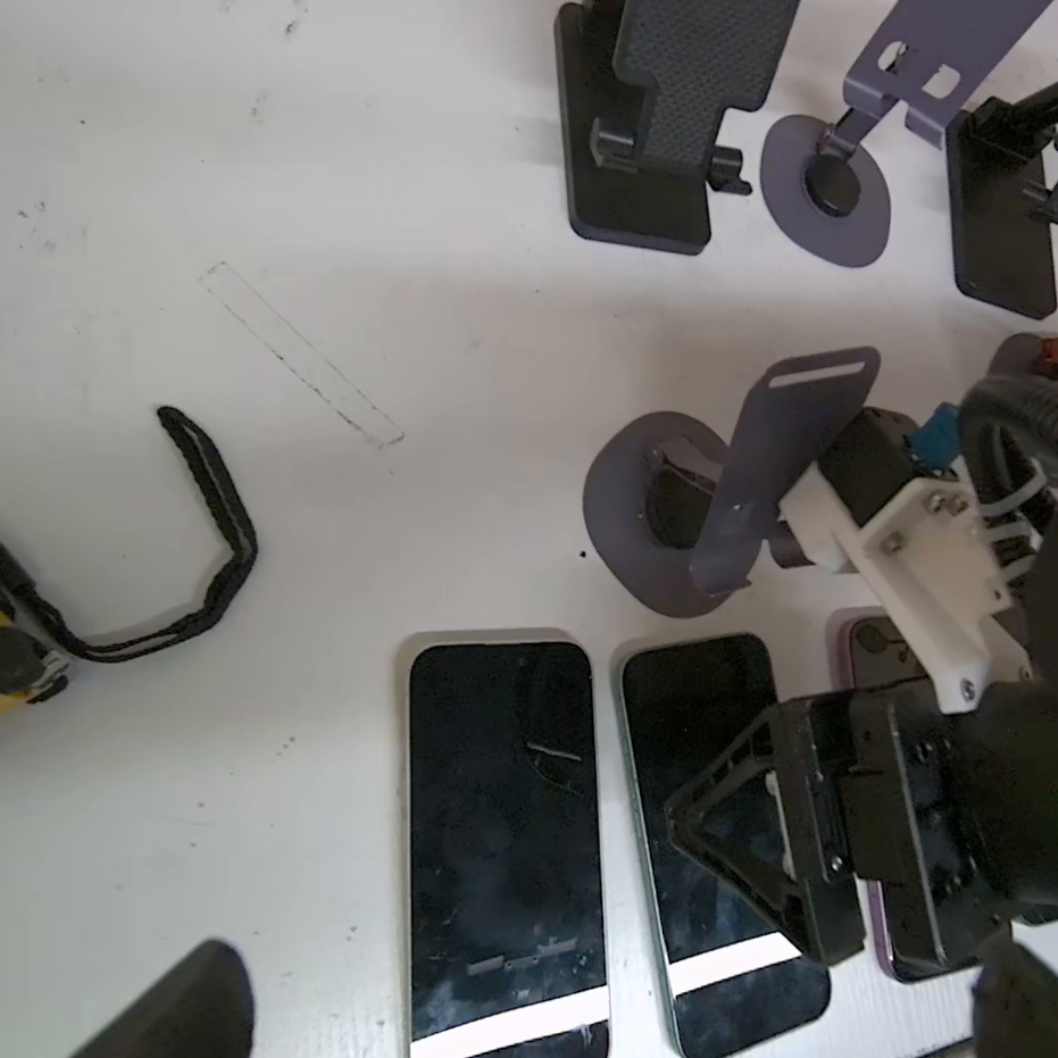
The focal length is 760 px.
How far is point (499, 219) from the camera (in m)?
0.335
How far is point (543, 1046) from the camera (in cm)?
26.7
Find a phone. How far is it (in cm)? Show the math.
Position in the image: (508, 983)
Edge pixels: (410, 880), (599, 880)
Size in pixels = 599 − 410 = 189 px
Physical size ≈ 6.8 cm
Depth = focal length × physical size ÷ size in pixels = 760 × 6.8 ÷ 189 = 27.3 cm
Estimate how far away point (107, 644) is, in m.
0.249
